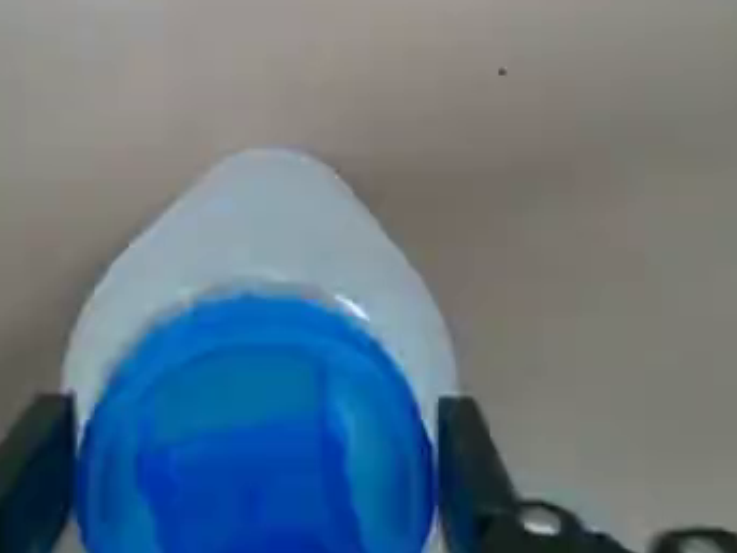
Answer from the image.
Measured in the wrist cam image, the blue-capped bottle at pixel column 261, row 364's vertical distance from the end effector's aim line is 2.0 centimeters up.
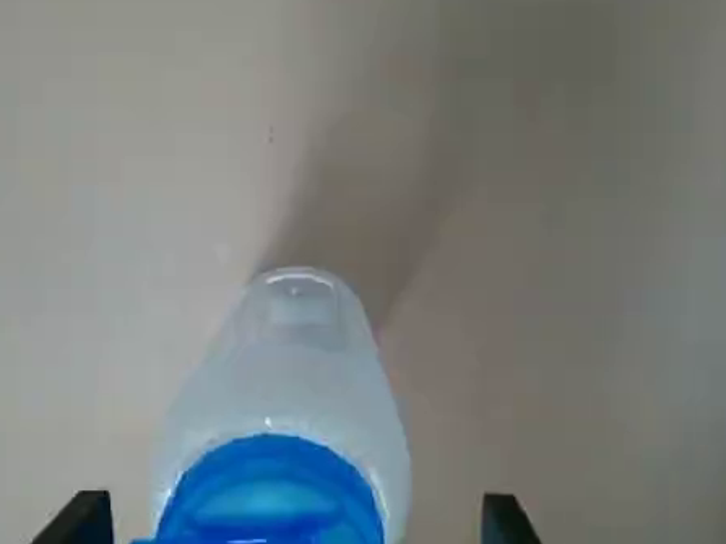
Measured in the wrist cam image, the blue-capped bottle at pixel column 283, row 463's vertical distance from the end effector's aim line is 0.6 centimeters up.
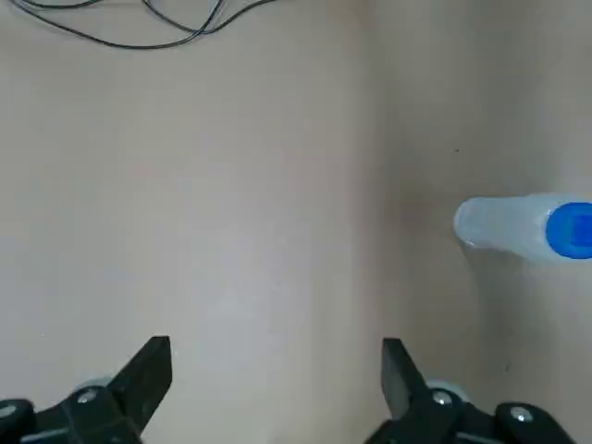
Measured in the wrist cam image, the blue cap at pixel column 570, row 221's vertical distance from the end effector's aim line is 2.8 centimeters up.
